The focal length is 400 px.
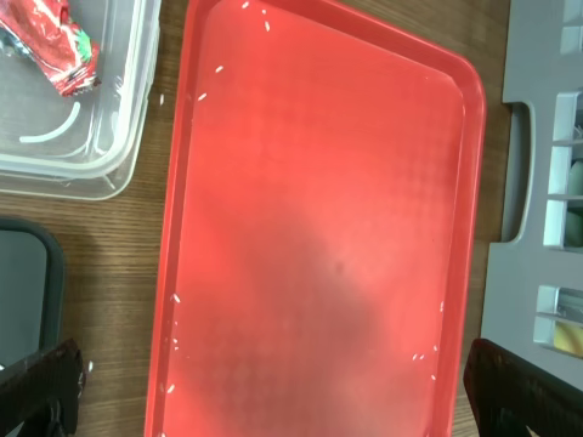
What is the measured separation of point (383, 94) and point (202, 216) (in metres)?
0.192

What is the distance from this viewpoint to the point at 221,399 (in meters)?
0.284

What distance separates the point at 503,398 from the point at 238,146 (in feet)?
0.764

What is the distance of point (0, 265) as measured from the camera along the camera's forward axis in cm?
21.3

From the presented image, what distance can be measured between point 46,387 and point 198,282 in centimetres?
19.4

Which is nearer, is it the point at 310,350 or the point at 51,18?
the point at 51,18

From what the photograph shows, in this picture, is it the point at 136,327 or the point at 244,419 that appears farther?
the point at 244,419

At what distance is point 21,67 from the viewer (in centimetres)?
21.3

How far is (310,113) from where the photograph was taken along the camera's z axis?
309 mm

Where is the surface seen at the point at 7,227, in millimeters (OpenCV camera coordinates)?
(-159, 5, 214)

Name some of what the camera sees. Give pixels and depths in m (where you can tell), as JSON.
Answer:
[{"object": "red tray", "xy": [312, 219], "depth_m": 0.316}, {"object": "clear tub", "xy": [119, 158]}, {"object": "red wrapper", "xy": [41, 44], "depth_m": 0.200}]

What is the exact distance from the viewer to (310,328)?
0.319m

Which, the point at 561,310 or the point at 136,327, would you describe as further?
the point at 561,310

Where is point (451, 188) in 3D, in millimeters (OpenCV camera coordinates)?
(158, -29, 395)

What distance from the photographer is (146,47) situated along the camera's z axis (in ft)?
0.800

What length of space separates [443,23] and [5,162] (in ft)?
1.255

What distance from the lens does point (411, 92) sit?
0.361 m

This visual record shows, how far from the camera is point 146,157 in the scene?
0.829 feet
